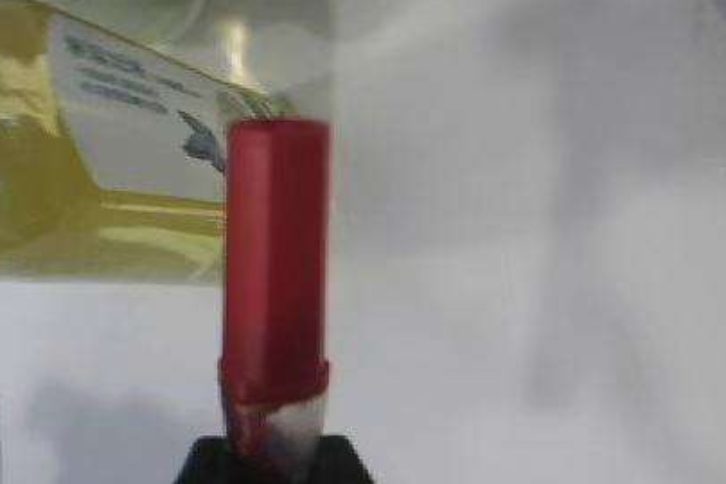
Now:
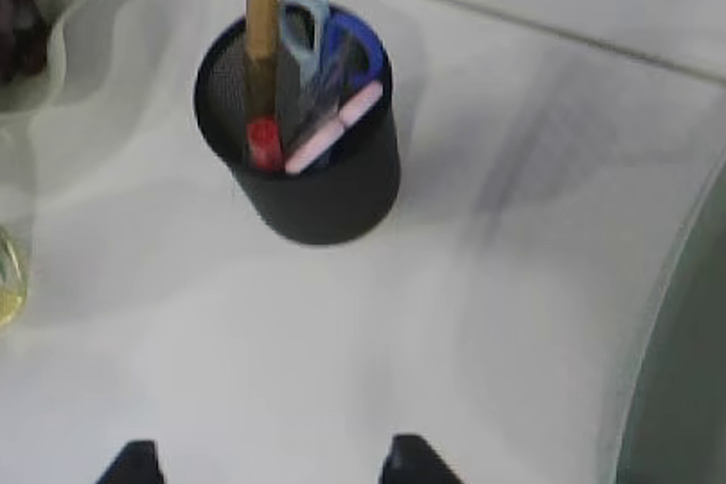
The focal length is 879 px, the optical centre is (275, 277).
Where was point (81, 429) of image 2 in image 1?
[428, 430]
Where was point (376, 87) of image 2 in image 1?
out of view
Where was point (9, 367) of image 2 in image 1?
hidden
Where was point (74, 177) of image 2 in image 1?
[396, 1]
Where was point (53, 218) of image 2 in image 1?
[363, 76]
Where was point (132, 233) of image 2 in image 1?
[502, 96]
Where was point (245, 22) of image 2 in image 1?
out of view
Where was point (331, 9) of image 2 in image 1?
out of view
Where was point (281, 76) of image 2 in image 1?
out of view
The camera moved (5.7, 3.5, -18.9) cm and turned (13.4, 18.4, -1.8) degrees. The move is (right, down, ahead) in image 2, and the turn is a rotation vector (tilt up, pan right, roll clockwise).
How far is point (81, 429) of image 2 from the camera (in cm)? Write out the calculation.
Same point in image 1: (428, 430)
Lens distortion: small
Without the rotation = (428, 430) rotated by (-13.4, -18.4, 1.8) degrees = (134, 656)
Shift in y = 656 - 429 = 227 px
Pixels from centre = 656 - 277 = 379 px
Depth = (focal length * move down - pixels from centre * move ahead) / shift = (879 * 3.5 - 379 * (-18.9)) / 227 = (3076.5 - (-7163.1)) / 227 = 10239.6 / 227 = 45.1 cm
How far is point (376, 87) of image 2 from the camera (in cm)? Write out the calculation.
Same point in image 1: out of view, so can't triangulate
Depth ≈ 35.0 cm
